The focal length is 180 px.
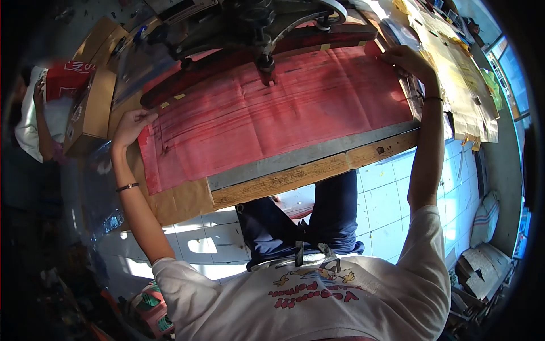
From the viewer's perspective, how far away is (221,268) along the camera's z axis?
1085 mm

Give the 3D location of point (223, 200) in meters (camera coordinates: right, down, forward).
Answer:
(-0.080, 0.058, 0.298)

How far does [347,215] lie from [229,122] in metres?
0.369

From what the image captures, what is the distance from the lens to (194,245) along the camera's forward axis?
1.172m

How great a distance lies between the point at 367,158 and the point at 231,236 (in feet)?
3.641

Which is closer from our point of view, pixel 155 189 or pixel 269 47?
pixel 269 47

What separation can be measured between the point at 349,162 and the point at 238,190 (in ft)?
0.651

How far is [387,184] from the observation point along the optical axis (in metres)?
1.035

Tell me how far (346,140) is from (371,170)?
0.973 m

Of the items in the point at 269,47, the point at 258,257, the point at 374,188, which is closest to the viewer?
the point at 269,47

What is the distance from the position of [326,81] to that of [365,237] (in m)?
1.137

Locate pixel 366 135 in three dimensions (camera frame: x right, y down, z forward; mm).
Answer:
(174, -58, 274)

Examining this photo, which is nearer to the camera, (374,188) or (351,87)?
(351,87)

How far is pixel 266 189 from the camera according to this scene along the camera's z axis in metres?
0.290

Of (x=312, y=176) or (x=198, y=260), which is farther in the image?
(x=198, y=260)

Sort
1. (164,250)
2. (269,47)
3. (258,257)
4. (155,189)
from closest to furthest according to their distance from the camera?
(269,47)
(164,250)
(155,189)
(258,257)

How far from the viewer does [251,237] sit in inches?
20.42

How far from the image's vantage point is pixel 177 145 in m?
0.312

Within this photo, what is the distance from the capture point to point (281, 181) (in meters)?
0.290

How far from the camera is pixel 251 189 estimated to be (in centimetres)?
29.4

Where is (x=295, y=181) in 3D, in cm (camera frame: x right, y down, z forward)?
(4.4, 2.3, 28.7)

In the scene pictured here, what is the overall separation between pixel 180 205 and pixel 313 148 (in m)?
0.268

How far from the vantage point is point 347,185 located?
1.363ft
